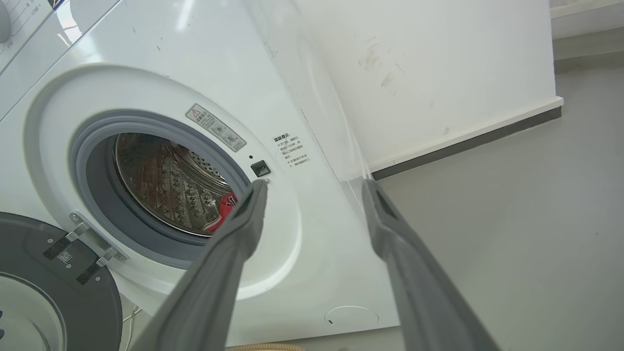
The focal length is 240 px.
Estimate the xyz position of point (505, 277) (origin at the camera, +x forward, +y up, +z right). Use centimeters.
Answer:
(50.5, -22.7, 42.5)

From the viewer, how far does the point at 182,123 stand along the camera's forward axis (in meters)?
0.33

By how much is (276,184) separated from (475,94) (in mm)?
786

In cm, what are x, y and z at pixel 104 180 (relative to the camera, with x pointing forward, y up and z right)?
(44.7, -1.3, -39.1)

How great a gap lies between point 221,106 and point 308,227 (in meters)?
0.21

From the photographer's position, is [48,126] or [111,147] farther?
[111,147]

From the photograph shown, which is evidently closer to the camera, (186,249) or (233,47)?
(233,47)

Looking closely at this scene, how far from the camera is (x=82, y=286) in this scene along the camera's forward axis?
435 mm

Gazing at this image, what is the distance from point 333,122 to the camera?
0.47 m

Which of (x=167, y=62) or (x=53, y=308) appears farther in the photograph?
(x=53, y=308)

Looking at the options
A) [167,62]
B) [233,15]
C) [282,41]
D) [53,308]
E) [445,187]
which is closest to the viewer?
[233,15]

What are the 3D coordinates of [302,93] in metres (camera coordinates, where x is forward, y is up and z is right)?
(0.316, 0.104, -0.009)

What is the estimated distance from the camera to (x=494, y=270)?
52.7 cm

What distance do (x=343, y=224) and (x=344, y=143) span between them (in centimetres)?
19.9

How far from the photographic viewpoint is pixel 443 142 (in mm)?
874

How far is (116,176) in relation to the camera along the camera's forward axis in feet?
1.58

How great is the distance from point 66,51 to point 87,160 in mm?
177

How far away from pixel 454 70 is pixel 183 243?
92.1 cm

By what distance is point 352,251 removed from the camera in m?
0.40

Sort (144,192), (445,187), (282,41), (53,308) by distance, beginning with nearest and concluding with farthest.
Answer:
(282,41) → (53,308) → (144,192) → (445,187)

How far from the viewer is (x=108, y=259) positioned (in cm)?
47.9

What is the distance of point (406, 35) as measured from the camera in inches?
28.68

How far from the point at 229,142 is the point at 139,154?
1.441ft
